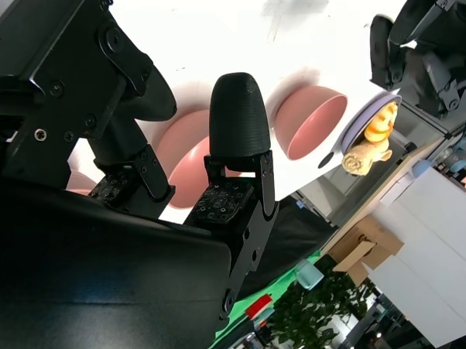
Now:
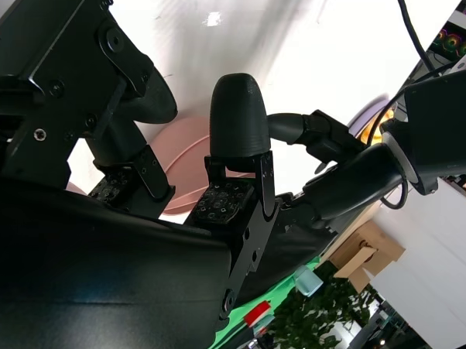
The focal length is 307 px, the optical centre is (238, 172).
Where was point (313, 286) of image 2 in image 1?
[314, 280]
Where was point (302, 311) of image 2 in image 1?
[300, 304]
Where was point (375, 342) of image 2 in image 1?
[371, 335]
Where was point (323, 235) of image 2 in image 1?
[325, 229]
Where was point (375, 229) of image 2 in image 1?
[374, 223]
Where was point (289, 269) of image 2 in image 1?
[290, 263]
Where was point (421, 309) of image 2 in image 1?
[418, 302]
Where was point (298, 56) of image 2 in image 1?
[307, 50]
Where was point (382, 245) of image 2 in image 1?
[381, 239]
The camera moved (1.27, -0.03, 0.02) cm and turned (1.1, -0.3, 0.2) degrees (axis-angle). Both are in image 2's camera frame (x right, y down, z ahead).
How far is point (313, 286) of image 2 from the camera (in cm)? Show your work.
Same point in image 1: (314, 280)
Lens distortion: small
With the camera's turn undone = (314, 280) rotated by (-1.1, 0.3, -0.2) degrees = (317, 287)
Disparity in x = 317 - 313 = 4 px, too small to triangulate
Estimated depth: about 100.7 cm
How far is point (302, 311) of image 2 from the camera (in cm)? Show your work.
Same point in image 1: (300, 304)
Lens distortion: small
With the camera's turn undone = (300, 304) rotated by (-1.1, 0.3, -0.2) degrees = (303, 311)
Disparity in x = 303 - 302 = 1 px, too small to triangulate
Estimated depth: about 365.2 cm
